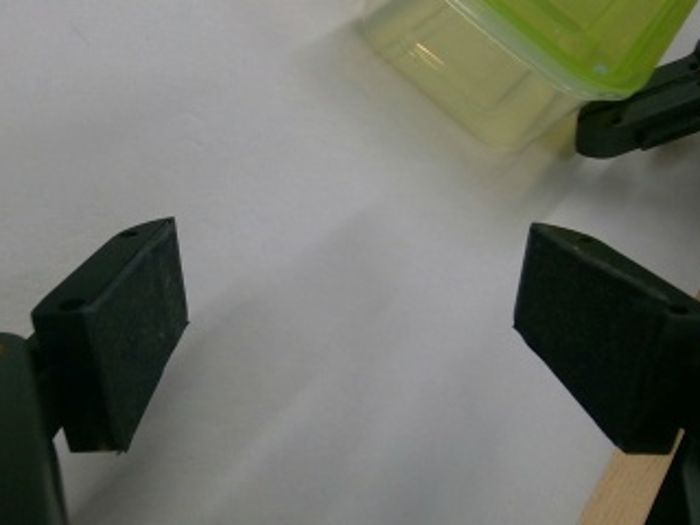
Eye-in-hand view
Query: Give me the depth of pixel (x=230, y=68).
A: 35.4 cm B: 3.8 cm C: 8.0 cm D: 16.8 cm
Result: D
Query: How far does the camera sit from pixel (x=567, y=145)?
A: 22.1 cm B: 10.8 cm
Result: A
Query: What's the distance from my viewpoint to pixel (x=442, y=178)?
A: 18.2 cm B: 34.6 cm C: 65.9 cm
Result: A
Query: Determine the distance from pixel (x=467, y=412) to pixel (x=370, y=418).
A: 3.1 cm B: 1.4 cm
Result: A
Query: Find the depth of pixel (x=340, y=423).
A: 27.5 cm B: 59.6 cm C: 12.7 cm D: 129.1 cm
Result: C
